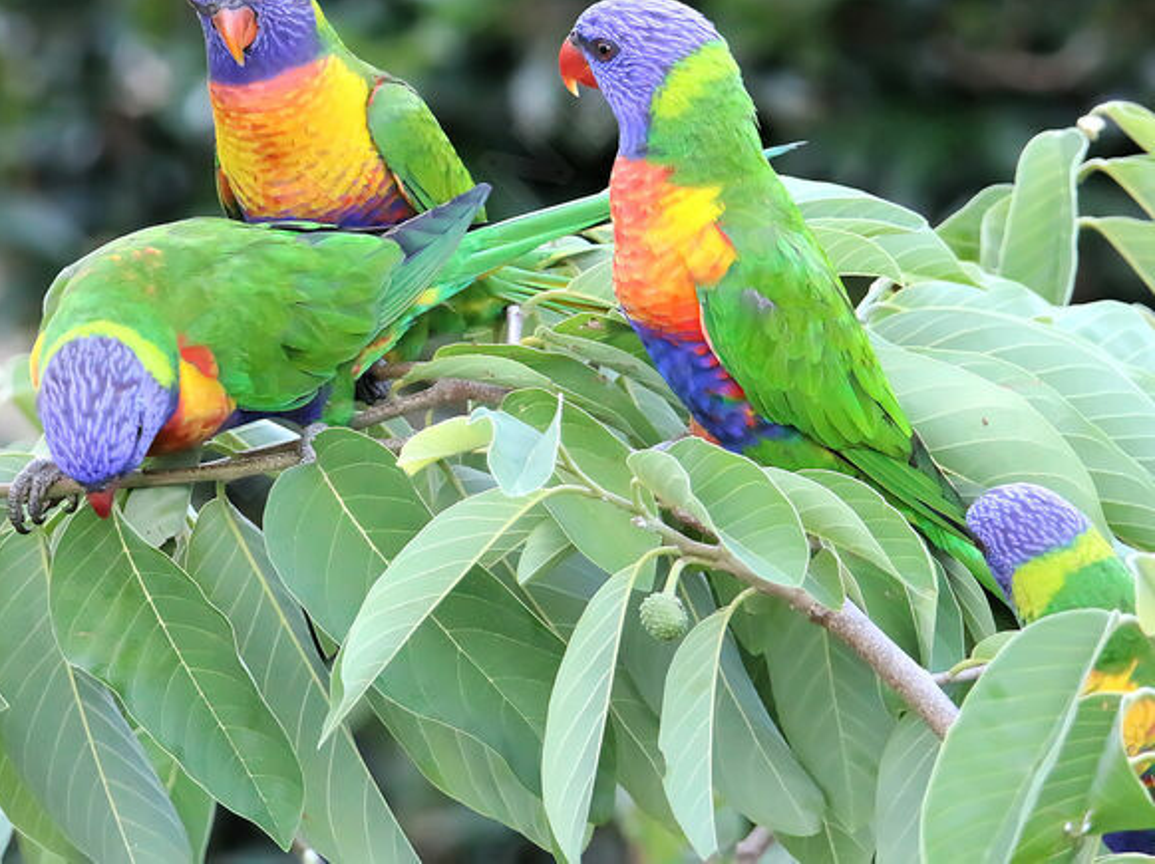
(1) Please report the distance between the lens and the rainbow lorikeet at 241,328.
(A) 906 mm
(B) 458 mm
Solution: (A)
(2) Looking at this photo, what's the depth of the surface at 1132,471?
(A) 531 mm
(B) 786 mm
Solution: (B)
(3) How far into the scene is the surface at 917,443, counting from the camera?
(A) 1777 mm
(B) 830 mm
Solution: (B)
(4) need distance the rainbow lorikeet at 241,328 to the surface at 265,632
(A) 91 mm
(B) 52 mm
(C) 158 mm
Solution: (C)
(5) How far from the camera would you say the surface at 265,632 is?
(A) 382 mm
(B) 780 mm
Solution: (B)
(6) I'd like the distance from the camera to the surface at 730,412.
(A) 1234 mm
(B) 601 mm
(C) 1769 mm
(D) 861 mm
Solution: (D)
